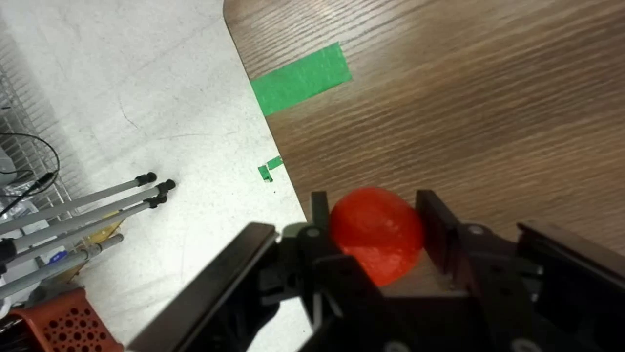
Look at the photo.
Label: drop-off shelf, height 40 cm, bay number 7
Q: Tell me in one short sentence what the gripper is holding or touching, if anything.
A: The gripper is holding a round red object that looks like a ball.
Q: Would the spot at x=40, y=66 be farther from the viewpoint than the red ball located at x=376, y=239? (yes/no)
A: Yes.
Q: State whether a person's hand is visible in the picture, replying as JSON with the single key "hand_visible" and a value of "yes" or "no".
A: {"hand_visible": "no"}
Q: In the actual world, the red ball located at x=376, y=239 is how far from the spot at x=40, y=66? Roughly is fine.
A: Straight-line distance, the red ball located at x=376, y=239 to the spot at x=40, y=66: 117 centimeters.
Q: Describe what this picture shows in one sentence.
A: A black gripper holds a round red object above a wood-grain tabletop marked with green tape, with a pale floor, metal poles and an orange-brown perforated basket off to the left.
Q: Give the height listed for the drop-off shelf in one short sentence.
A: The drop-off shelf's listed height is 40 cm.
